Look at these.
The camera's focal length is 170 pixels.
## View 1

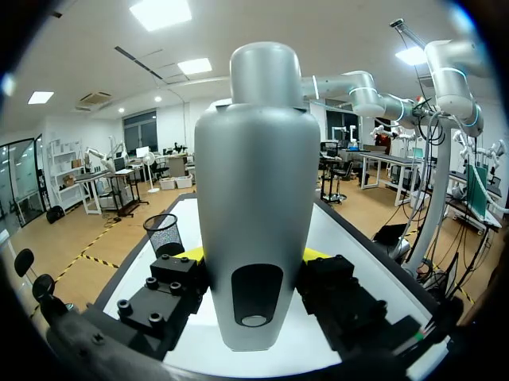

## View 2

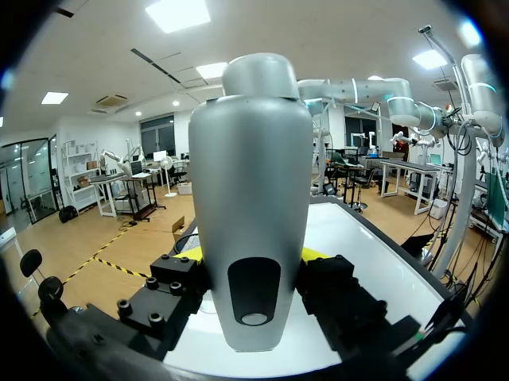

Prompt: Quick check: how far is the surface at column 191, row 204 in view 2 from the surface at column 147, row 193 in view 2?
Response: Estimated: 1.02 metres.

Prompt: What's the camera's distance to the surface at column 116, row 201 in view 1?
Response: I'd estimate 2.17 metres.

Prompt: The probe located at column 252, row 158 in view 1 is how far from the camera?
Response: Maybe 0.06 metres.

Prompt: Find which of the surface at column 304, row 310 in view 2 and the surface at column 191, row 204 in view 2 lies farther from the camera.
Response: The surface at column 191, row 204 in view 2 is further away.

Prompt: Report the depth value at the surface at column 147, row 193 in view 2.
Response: It's roughly 2.98 metres from the lens.

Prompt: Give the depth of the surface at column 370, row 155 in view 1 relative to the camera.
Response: It's 2.81 metres away.

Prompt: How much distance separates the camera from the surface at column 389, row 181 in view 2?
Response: It's 3.74 metres away.

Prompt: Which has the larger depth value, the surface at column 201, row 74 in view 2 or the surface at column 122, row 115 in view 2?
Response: The surface at column 122, row 115 in view 2 sits farther back.

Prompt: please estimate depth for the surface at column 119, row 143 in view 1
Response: Approximately 2.76 metres.

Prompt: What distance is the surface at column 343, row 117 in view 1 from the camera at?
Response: The depth is 5.16 metres.

